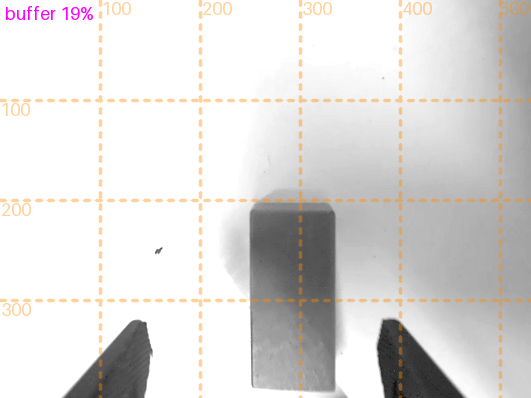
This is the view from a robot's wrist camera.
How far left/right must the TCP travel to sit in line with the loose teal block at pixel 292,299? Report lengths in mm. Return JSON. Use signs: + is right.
{"right_mm": 11}
